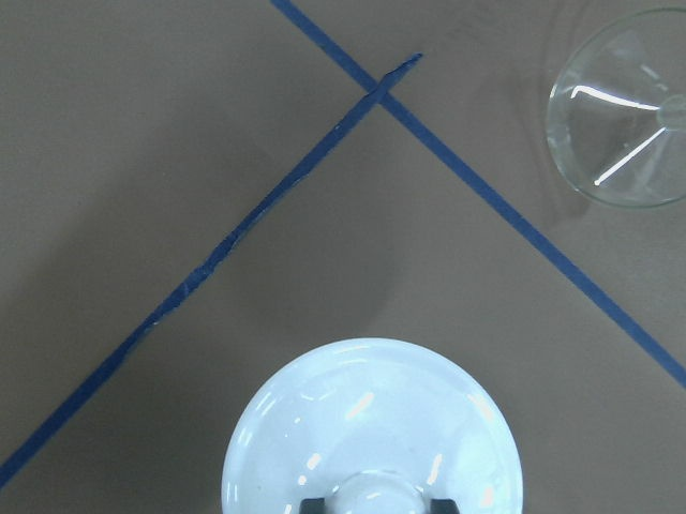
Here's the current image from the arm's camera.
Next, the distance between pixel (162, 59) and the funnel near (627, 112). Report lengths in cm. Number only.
31.8

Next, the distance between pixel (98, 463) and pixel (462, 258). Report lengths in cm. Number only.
26.6

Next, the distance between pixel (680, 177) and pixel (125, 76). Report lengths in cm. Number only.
38.1

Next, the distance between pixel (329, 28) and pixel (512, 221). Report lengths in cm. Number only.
17.9

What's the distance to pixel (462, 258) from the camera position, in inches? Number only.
13.0

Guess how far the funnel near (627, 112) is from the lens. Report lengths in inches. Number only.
13.5

